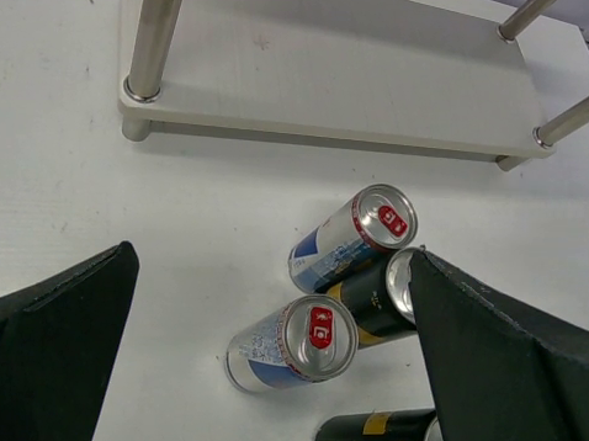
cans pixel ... x=317, y=339
